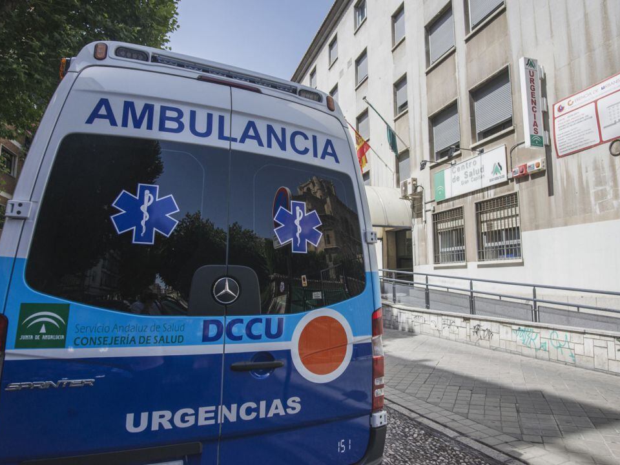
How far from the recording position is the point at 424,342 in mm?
9224

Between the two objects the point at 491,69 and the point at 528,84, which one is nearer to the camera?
the point at 528,84

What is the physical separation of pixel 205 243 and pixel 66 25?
7647mm

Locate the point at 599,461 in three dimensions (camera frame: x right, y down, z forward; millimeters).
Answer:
(2434, 1923, 3390)

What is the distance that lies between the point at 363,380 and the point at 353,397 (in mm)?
105

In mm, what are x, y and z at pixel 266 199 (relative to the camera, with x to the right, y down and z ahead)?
(-221, -170, 2116)

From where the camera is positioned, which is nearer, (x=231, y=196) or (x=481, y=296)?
(x=231, y=196)

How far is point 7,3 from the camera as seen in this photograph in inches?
274

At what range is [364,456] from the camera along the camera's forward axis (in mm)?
2179

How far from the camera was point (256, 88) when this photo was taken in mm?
2345

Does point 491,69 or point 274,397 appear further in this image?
point 491,69

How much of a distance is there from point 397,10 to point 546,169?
10.9 metres

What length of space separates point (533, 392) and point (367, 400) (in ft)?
13.8

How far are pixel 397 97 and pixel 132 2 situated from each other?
11497 millimetres

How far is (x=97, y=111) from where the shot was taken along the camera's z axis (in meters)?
1.94

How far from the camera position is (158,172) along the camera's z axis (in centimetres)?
195

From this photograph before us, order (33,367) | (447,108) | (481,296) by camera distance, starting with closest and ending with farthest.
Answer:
1. (33,367)
2. (481,296)
3. (447,108)

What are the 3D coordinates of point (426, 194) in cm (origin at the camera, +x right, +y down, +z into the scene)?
(415, -137, 1455)

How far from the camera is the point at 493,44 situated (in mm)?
11759

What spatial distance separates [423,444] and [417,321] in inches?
271

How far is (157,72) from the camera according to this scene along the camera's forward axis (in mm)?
2156

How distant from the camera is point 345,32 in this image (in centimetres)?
2263

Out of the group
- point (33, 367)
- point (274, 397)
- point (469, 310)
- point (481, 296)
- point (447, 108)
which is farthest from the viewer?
point (447, 108)
